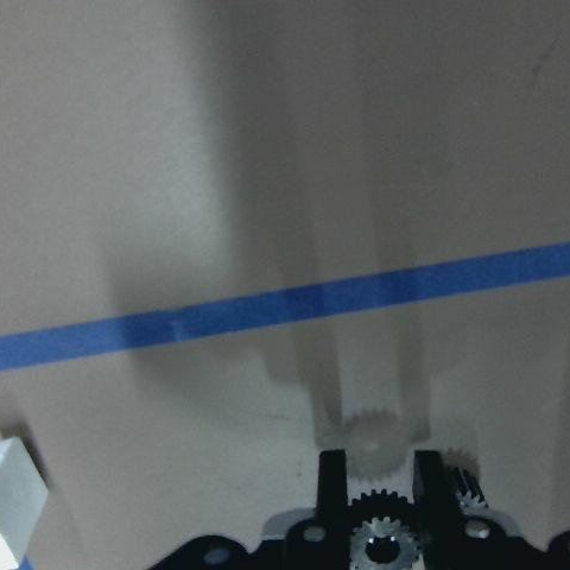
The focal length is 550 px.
What translation, sideways and vertical only, points the jaws at the gear near x=382, y=545, in m? Roughly is fine. Digits only. Use signs: + is right and up.
=> [0.00, -0.01]
